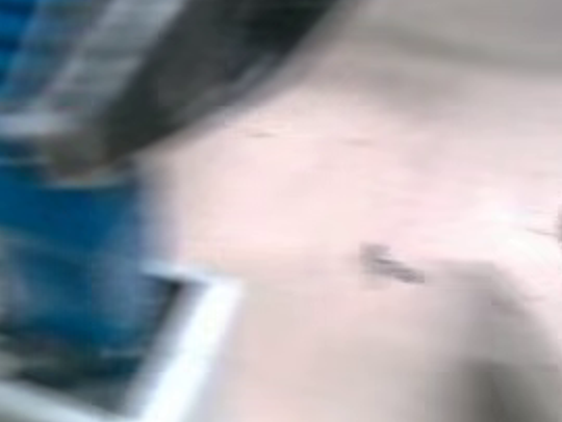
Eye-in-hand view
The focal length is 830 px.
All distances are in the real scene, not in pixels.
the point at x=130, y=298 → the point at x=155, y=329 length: 6 millimetres.
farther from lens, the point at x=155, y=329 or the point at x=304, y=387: The point at x=304, y=387.
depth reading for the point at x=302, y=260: 112 millimetres.
